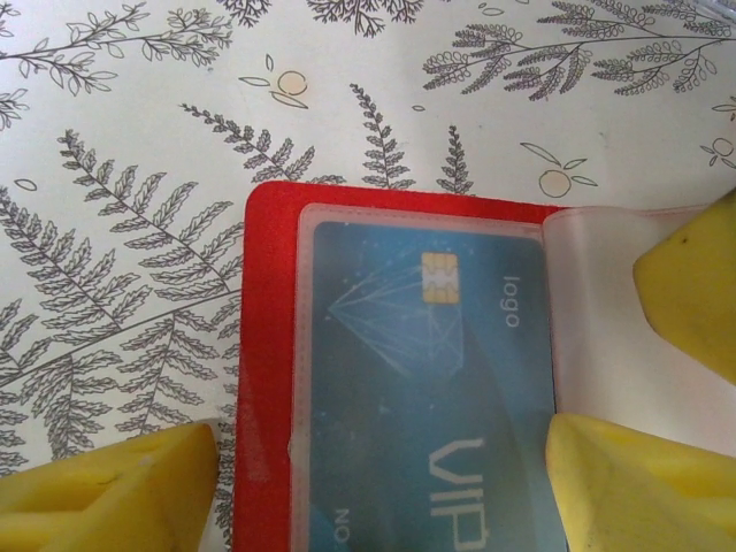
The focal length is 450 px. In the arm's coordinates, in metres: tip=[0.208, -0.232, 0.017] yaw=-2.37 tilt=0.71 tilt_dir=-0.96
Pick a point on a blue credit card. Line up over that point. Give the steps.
Blue credit card: pixel (432, 393)
Going straight down, the gripper lands at: (380, 440)
Offset right in the picture: about 0.010 m
Offset up in the picture: about 0.010 m
Picture right, in the arm's axes = (cos(yaw), sin(yaw)) = (cos(-2.37), sin(-2.37)) = (-0.717, -0.697)
Picture up, in the arm's axes = (-sin(yaw), cos(yaw)) = (0.697, -0.717)
Move = offset right * picture right + offset up * picture up = 0.010 * (-0.717, -0.697) + 0.010 * (0.697, -0.717) = (0.000, -0.014) m
Target = tip + move = (0.208, -0.232) + (0.000, -0.014) = (0.208, -0.246) m
Length of the move = sqrt(0.000^2 + (-0.014)^2) = 0.014 m
Lined up already (within 0.02 m)? 0.014 < 0.02, so yes
